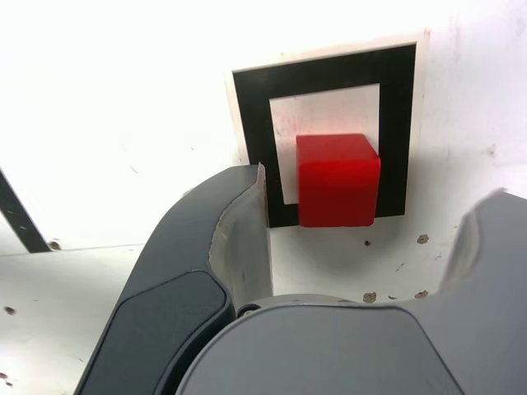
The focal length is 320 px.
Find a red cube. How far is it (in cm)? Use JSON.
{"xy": [338, 164], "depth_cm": 15.9}
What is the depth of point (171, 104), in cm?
18.9
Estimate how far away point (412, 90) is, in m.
0.177
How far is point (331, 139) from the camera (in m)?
0.185
